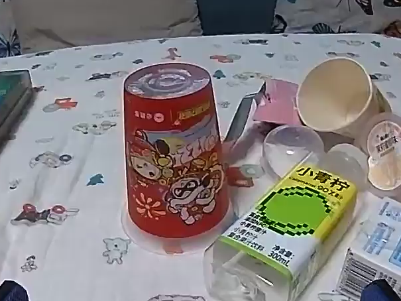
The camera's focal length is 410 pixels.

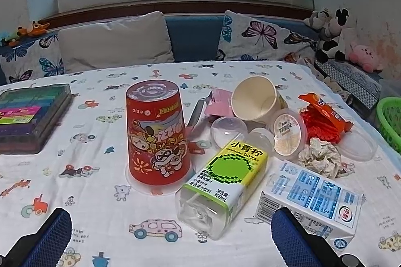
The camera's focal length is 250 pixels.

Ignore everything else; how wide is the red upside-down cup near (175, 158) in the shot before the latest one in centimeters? ~6.5 centimetres
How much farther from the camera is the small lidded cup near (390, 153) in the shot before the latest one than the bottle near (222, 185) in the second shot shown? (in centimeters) 7.5 centimetres
